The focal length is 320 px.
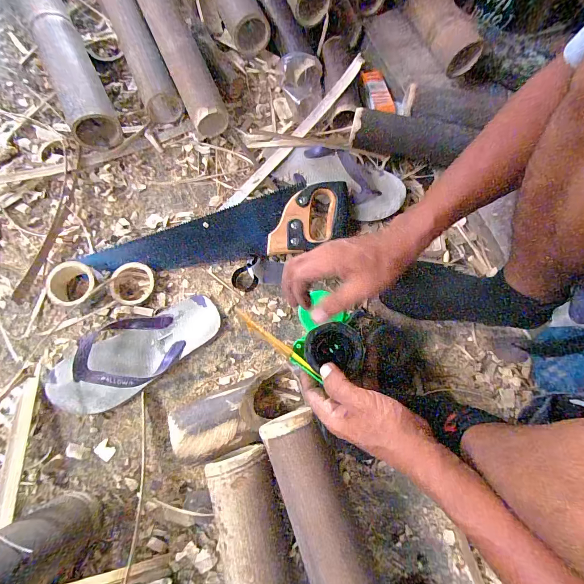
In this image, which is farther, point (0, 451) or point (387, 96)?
point (387, 96)

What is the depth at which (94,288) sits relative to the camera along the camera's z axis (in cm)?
47.3

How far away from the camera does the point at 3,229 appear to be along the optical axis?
0.514 m

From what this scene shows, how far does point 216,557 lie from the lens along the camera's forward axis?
413mm

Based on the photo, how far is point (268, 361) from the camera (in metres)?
0.488

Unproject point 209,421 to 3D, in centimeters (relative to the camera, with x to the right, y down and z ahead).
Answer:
(-10.5, 16.6, 40.6)

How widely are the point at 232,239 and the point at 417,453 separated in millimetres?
397

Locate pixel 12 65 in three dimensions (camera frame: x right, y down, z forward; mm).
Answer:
(-532, -433, 605)

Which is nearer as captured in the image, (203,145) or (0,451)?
(0,451)

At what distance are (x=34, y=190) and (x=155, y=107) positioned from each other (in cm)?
25.5

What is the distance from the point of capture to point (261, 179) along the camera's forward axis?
1.819ft

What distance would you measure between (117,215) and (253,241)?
236 mm

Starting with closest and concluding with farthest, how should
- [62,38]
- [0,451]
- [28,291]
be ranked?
[0,451] < [28,291] < [62,38]

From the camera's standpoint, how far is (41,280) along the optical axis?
50.5 cm

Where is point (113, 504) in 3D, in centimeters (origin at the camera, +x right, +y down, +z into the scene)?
(-23.6, 28.1, 42.0)

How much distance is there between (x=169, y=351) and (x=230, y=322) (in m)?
0.099

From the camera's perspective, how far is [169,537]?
417mm

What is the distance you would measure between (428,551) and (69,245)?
0.700m

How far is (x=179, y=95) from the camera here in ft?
1.859

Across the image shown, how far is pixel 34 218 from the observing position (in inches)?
20.78

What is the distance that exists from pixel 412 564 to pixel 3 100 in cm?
101.7

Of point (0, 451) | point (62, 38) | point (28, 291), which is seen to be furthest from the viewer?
point (62, 38)
